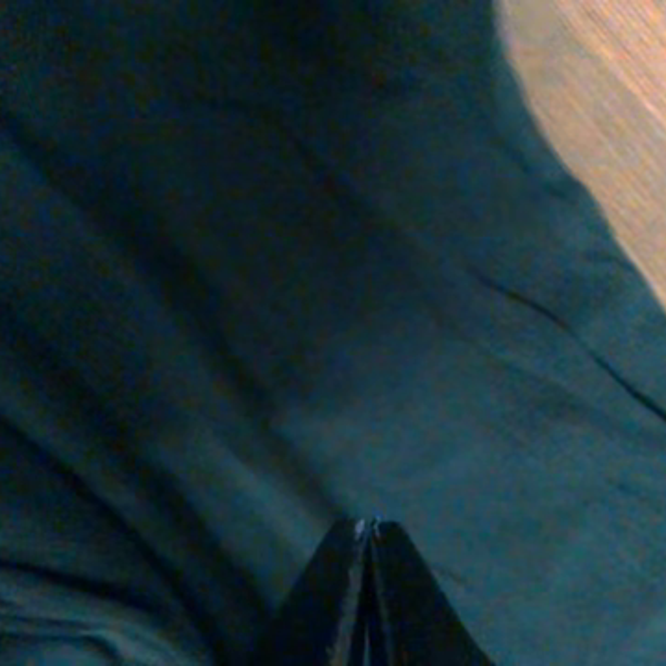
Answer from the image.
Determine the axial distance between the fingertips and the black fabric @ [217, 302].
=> about 57 mm
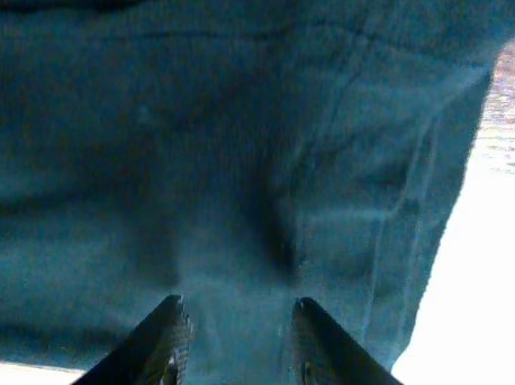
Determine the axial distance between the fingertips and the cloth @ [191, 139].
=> about 23 mm
